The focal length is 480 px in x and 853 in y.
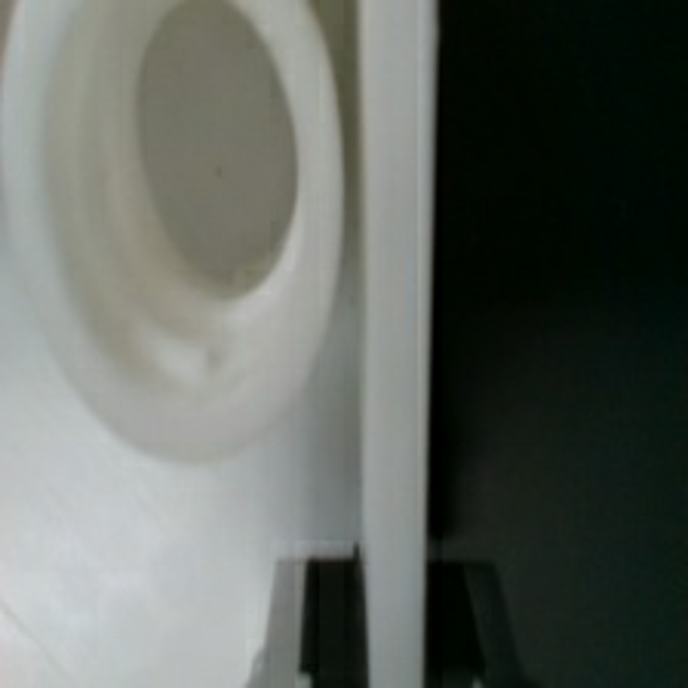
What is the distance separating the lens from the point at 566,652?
0.337 feet

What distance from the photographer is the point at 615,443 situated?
93mm

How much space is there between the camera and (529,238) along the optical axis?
3.38 inches

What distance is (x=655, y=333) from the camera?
8.9cm

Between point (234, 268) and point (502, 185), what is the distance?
0.051 m

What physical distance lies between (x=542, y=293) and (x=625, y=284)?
0.015 metres

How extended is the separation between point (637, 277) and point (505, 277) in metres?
0.023

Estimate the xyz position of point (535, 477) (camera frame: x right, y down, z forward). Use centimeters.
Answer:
(3.6, 1.5, 9.5)

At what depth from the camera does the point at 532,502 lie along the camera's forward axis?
3.78 inches

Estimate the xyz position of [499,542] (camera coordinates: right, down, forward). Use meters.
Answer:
(0.030, 0.023, 0.098)

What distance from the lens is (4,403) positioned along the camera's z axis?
0.330 ft

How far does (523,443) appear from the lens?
0.307 feet

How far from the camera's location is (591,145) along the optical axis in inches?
3.25

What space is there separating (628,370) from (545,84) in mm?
34

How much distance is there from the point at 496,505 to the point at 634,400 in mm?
28

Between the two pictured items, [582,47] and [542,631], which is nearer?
[582,47]

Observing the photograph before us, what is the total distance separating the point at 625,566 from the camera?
0.324 feet

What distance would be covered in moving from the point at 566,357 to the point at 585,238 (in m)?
0.013

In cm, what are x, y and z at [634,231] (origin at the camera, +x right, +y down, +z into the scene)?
(5.0, -1.1, 8.5)

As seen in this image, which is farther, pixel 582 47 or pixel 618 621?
pixel 618 621
